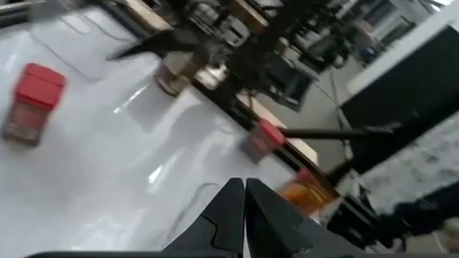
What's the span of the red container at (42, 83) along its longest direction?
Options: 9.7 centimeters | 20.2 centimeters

9.7 centimeters

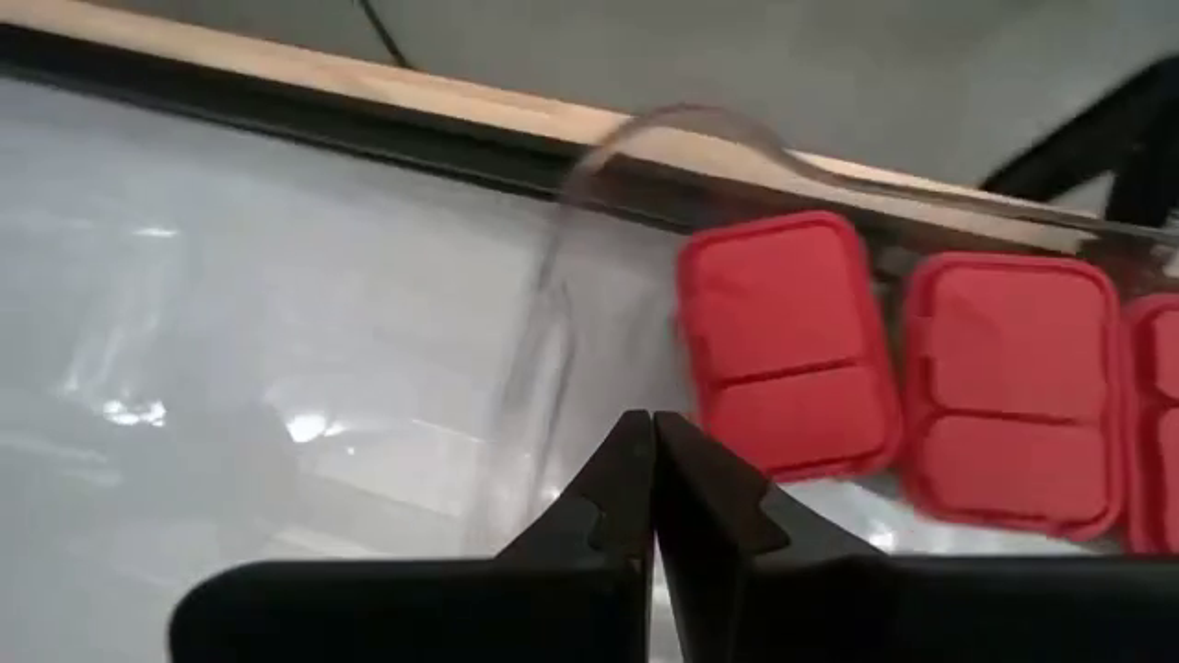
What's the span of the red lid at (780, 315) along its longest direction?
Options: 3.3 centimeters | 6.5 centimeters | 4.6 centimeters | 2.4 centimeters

6.5 centimeters

